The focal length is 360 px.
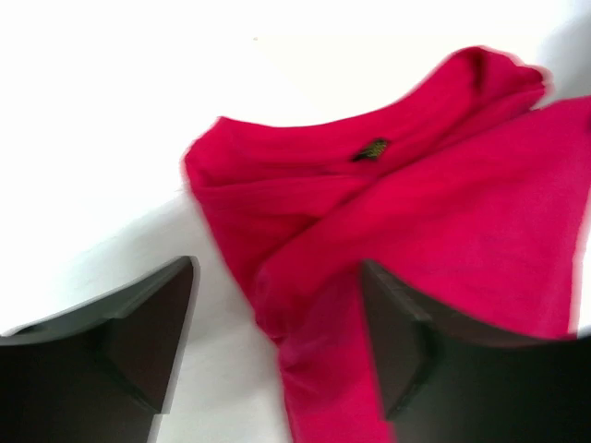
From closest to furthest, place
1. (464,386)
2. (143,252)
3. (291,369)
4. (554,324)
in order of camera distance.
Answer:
(464,386) < (291,369) < (143,252) < (554,324)

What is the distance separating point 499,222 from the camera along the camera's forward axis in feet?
0.631

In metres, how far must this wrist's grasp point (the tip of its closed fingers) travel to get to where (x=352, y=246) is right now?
0.042

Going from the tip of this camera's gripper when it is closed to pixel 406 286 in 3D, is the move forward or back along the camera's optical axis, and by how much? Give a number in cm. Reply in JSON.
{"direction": "back", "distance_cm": 4.2}

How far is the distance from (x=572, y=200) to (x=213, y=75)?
0.215 m

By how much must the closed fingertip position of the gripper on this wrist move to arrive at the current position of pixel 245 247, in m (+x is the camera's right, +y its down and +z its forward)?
(-0.018, -0.004, 0.049)

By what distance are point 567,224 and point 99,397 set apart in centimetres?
24.9

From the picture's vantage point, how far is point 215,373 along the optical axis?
0.222 metres

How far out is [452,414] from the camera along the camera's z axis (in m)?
0.068

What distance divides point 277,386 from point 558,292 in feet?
0.611

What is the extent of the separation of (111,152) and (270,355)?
151 mm

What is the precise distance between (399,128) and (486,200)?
6.4 cm

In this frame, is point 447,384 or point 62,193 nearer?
point 447,384

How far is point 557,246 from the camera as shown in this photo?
21.1cm

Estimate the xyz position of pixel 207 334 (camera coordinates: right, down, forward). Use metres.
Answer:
(-0.049, 0.066, 0.216)

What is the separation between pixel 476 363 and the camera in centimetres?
5.7

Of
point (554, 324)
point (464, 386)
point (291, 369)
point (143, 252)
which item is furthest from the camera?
point (554, 324)

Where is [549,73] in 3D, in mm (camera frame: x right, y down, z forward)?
(177, -103, 242)

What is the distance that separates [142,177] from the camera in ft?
0.631

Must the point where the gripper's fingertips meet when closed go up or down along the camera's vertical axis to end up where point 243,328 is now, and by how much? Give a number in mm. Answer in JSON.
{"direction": "down", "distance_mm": 46}

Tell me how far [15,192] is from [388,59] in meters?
0.215

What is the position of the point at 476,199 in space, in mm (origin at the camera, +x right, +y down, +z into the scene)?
(98, -13, 189)

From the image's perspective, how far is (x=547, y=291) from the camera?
0.214m

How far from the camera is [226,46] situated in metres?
0.190

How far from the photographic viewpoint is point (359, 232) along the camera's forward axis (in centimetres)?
17.5

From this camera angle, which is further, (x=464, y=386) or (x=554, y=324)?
(x=554, y=324)
